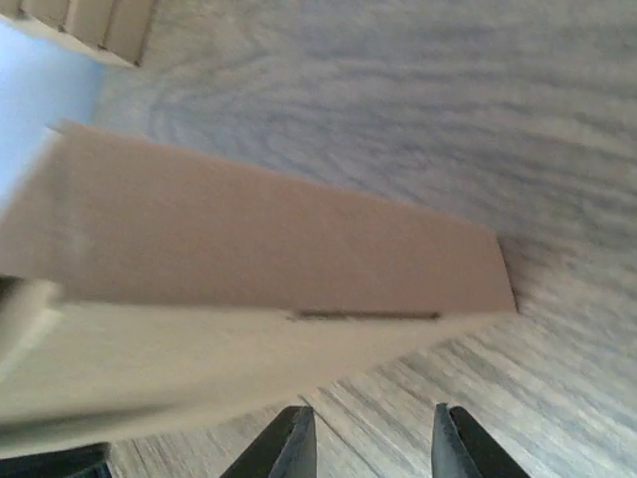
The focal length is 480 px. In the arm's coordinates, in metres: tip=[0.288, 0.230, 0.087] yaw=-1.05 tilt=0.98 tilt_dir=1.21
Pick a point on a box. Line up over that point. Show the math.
Box: at (180, 288)
Spot straight below the gripper: (541, 418)
Offset right in the image ≈ -0.001 m
Offset up in the image ≈ 0.024 m
Image right, in the arm's axes = (cos(yaw), sin(yaw)) = (cos(-1.05), sin(-1.05)) = (0.498, -0.867)
Image up, in the arm's axes = (-sin(yaw), cos(yaw)) = (0.867, 0.498)
Move = offset right × image right + offset up × image up = -0.001 × (0.498, -0.867) + 0.024 × (0.867, 0.498) = (0.020, 0.013) m
Goal = tip + move = (0.288, 0.230) + (0.020, 0.013) = (0.308, 0.243) m
Distance to move = √(0.020² + 0.013²) = 0.024 m
Already lined up (within 0.02 m)? 0.024 ≥ 0.02, so no
